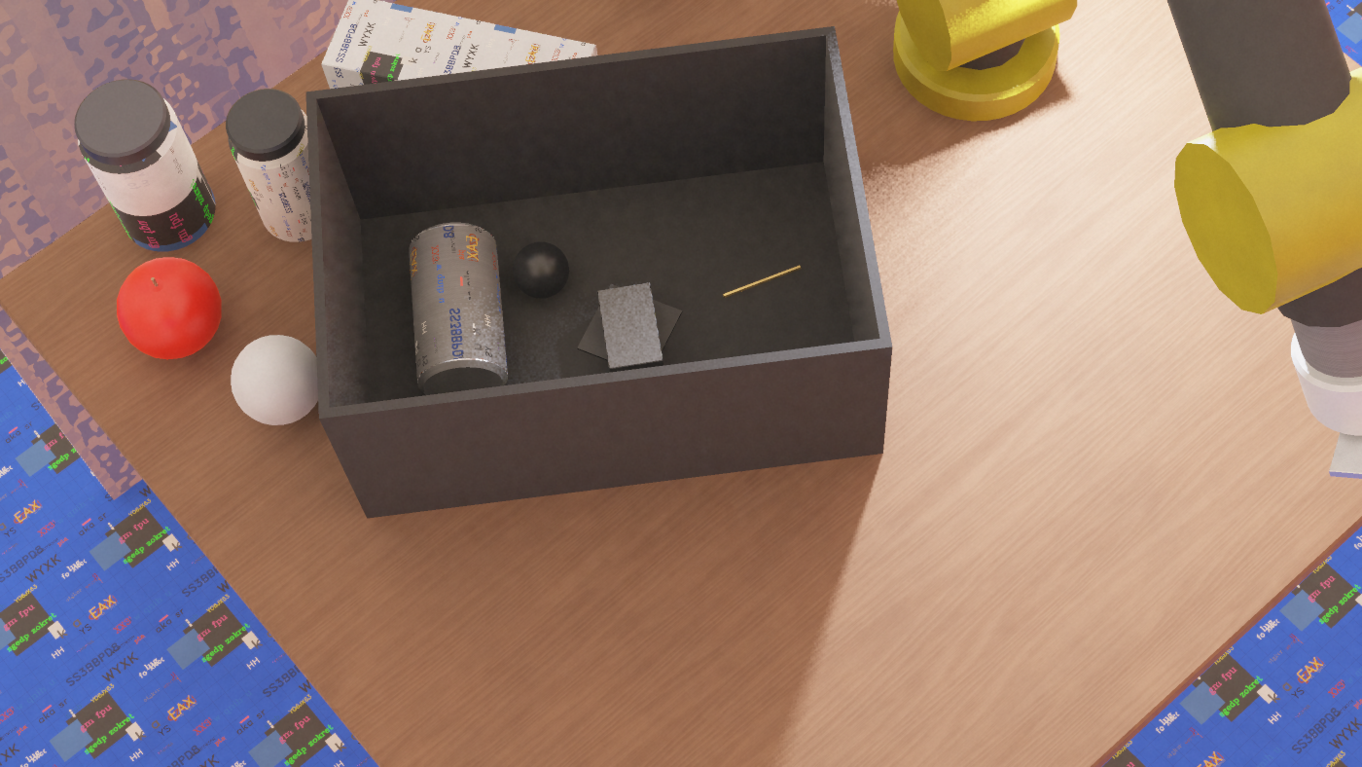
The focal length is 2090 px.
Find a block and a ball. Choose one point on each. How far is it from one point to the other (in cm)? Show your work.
Block: pixel (629, 327), depth ≈ 154.2 cm
Ball: pixel (275, 380), depth ≈ 150.7 cm
Gap across the image ≈ 25.8 cm
Depth gap = 154.2 - 150.7 = 3.5 cm
Straight-line distance = √(gap across the image² + depth gap²) = √(25.8² + 3.5²) = 26.0 cm
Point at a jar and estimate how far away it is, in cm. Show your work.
Location: (273, 160)
Edges: (238, 167), (307, 164)
Apparent span = √((307 - 238)² + (167 - 164)²) = 69 px
Real span ≈ 5.0 cm
Depth = focal length · real span / apparent span = 2090 · 5.0 / 69 = 151.4 cm
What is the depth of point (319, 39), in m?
2.163
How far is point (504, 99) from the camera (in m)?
1.511
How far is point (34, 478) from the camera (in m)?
2.532
